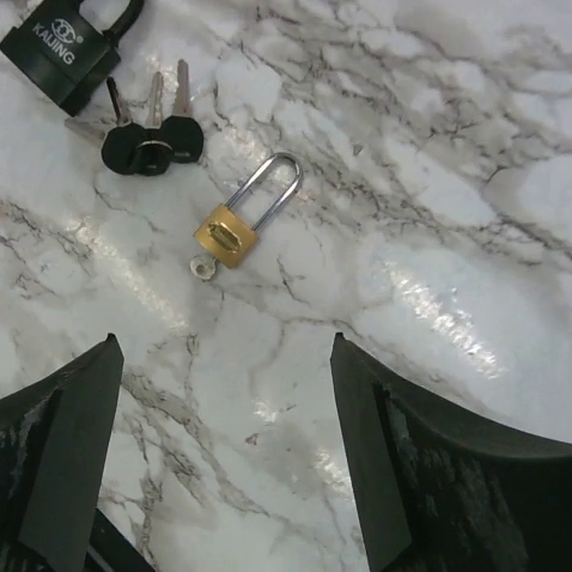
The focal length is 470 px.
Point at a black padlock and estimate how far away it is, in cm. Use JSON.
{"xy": [56, 48], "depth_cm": 26.8}
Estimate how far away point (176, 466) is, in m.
0.29
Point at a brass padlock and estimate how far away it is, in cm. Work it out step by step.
Pixel: (226, 237)
Edges: (211, 254), (293, 156)
Span in pixels = sqrt((293 - 211)**2 + (254 - 156)**2) = 128 px
Real span ~ 7.5 cm
Depth = focal length * real span / span in pixels = 470 * 7.5 / 128 = 27.5 cm
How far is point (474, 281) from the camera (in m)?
0.26
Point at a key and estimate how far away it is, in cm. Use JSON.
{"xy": [182, 132], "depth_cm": 27.6}
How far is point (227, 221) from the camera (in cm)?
27.2
